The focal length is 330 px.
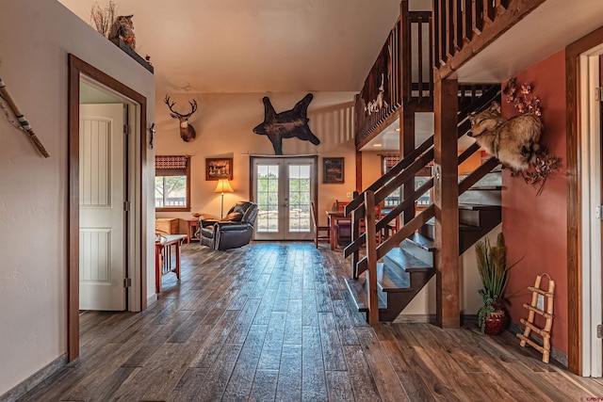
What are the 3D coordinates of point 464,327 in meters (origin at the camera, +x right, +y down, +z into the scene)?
(1.41, 1.09, 2.86)

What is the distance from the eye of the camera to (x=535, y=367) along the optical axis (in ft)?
7.14

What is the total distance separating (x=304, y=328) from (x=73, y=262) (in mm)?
1836

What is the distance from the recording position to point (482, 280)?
288 cm

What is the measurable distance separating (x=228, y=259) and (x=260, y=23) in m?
3.92

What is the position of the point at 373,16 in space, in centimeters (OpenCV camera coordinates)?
(103, -265, 473)

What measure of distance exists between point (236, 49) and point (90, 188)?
3620 mm

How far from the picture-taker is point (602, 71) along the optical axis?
2.00 meters

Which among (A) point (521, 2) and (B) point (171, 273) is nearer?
(A) point (521, 2)

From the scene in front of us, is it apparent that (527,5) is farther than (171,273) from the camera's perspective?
No

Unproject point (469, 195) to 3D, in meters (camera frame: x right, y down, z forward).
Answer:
(1.83, -0.06, 3.59)

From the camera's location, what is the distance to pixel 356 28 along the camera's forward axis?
5062mm

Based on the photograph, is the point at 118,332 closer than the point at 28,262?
No

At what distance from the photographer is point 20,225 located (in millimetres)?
1906

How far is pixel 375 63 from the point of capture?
215 inches

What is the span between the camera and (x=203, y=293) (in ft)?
12.8

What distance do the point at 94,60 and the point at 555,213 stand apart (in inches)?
141

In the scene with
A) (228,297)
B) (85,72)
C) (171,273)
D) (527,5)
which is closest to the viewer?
(527,5)

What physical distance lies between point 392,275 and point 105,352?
2615mm

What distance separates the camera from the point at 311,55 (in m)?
5.93

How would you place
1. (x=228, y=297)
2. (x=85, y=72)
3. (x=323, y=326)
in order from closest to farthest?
(x=85, y=72), (x=323, y=326), (x=228, y=297)

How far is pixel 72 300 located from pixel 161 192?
20.7 ft

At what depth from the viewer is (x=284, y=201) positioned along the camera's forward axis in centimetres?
827
